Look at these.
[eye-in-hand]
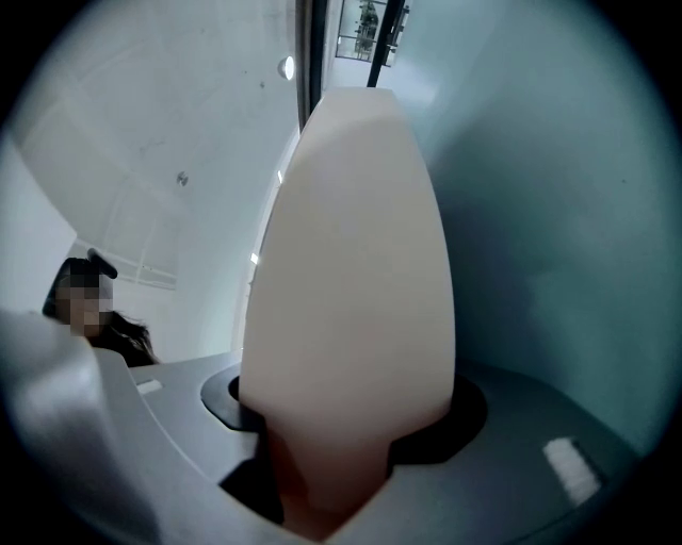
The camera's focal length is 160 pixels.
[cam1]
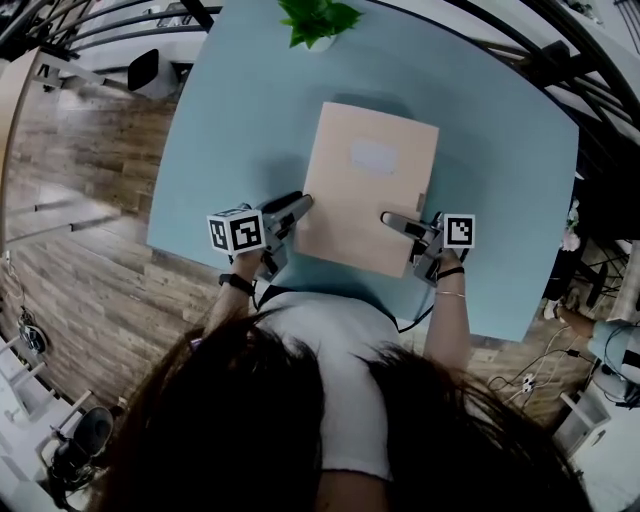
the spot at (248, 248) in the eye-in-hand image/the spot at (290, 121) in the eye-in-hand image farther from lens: the spot at (290, 121) in the eye-in-hand image
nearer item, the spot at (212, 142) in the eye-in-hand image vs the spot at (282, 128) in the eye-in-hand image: the spot at (212, 142) in the eye-in-hand image
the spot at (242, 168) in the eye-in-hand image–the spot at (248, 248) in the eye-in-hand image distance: 1.52 meters
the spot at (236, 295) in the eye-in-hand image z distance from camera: 2.19 meters
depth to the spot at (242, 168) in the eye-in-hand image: 2.38 meters
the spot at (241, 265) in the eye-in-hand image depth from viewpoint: 2.29 meters
